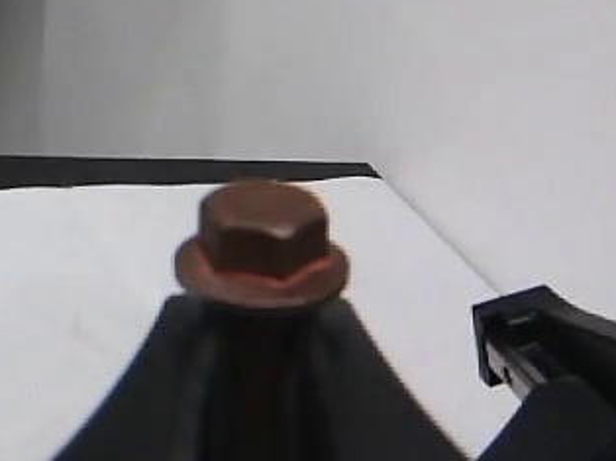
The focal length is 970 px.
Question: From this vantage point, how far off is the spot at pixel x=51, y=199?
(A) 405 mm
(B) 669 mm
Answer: B

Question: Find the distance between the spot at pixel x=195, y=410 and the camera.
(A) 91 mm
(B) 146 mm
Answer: A

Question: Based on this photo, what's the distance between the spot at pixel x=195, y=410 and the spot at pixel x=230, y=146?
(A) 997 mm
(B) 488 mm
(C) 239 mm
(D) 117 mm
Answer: A

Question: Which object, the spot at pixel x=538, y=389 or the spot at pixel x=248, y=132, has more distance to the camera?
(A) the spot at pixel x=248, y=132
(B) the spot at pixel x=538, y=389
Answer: A

